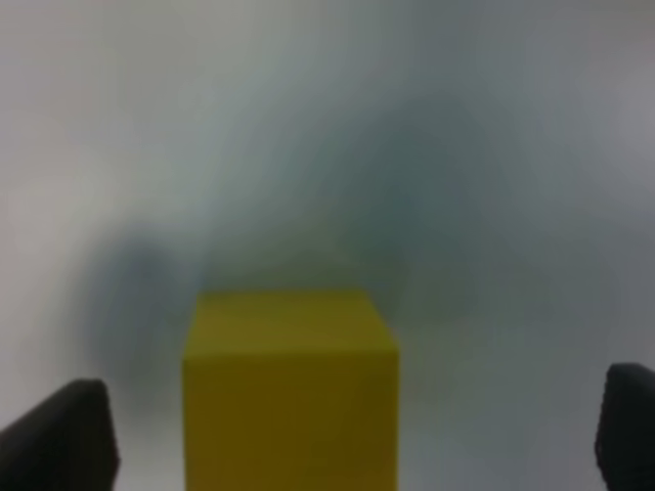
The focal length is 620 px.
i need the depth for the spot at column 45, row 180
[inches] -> 5 inches
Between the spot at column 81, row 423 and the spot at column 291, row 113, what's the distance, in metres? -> 0.08 metres
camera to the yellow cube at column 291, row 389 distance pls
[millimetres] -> 110 millimetres
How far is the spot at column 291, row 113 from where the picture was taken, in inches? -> 6 inches
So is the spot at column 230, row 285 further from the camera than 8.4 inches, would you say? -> nope
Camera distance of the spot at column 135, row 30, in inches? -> 5 inches
